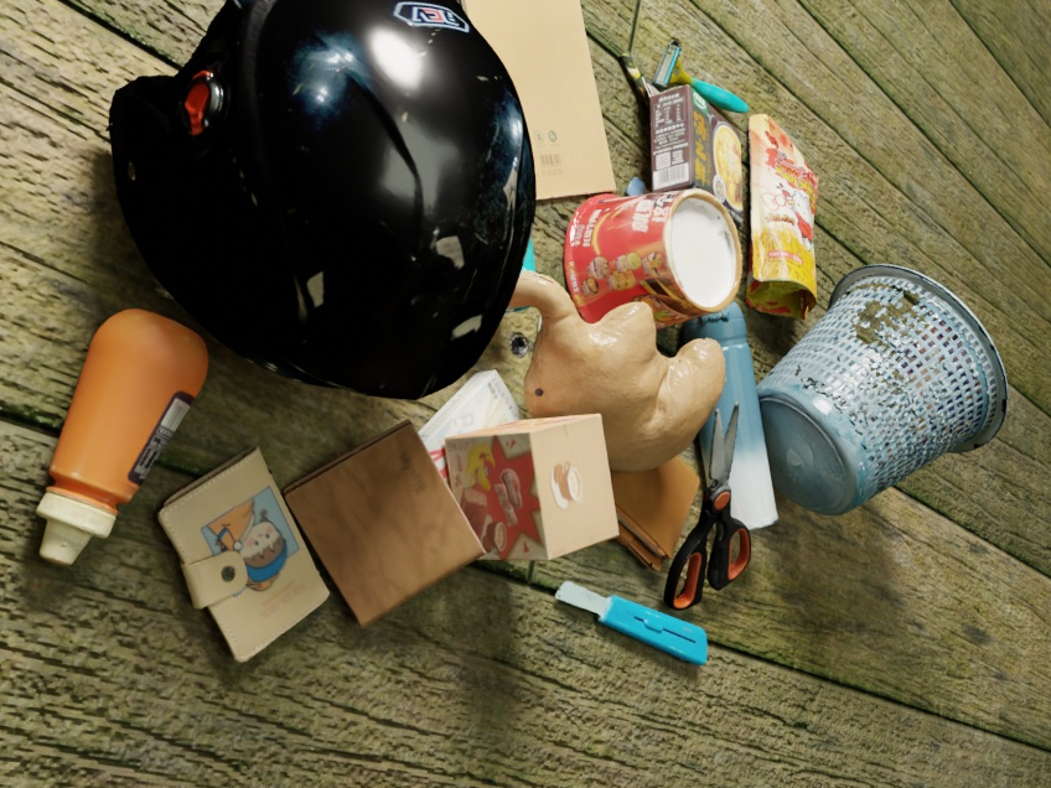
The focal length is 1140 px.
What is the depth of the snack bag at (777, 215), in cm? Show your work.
Edges: (771, 117), (768, 314)
Actual size parallel to the image plane ~ 21.2 cm
Apparent size = sqrt((771 - 768)**2 + (314 - 117)**2) = 197 px
Distance from the camera = focal length * actual size / apparent size = 1140 * 21.2 / 197 = 122.7 cm
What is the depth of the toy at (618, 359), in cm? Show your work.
Edges: (509, 303), (712, 410)
Actual size parallel to the image plane ~ 18.4 cm
Apparent size = sqrt((712 - 509)**2 + (410 - 303)**2) = 229 px
Distance from the camera = focal length * actual size / apparent size = 1140 * 18.4 / 229 = 91.6 cm
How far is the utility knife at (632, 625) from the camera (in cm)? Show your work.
Edges: (556, 590), (707, 650)
Actual size parallel to the image plane ~ 14.3 cm
Apparent size = sqrt((707 - 556)**2 + (650 - 590)**2) = 162 px
Distance from the camera = focal length * actual size / apparent size = 1140 * 14.3 / 162 = 100.6 cm
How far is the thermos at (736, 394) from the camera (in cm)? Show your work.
Edges: (711, 313), (747, 528)
Actual size parallel to the image plane ~ 21.1 cm
Apparent size = sqrt((747 - 711)**2 + (528 - 313)**2) = 218 px
Distance from the camera = focal length * actual size / apparent size = 1140 * 21.1 / 218 = 110.3 cm
